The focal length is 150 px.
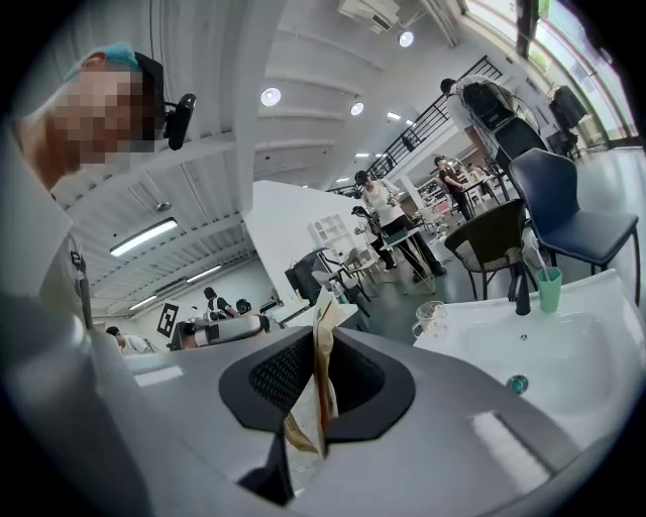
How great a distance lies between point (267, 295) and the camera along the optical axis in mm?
3893

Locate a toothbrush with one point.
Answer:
(542, 265)

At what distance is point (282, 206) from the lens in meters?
3.448

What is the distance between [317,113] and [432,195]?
4.868m

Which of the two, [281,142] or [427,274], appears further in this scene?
[281,142]

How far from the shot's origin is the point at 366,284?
9.196 ft

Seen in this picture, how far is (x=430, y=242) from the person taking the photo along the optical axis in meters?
3.029

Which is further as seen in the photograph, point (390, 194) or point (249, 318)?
point (390, 194)

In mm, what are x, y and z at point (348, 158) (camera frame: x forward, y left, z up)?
(6112, -1089, 4267)

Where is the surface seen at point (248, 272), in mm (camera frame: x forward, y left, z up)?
(3998, 2104, -509)

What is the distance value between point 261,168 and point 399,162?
16.986ft

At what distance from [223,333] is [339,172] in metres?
7.701

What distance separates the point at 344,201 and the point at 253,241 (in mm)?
2870

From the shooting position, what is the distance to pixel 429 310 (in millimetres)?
406

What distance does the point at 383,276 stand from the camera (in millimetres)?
2888

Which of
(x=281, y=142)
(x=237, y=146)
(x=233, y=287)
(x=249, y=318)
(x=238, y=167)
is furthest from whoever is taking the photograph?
(x=281, y=142)

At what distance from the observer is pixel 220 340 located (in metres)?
0.173

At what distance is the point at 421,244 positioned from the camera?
1666 mm
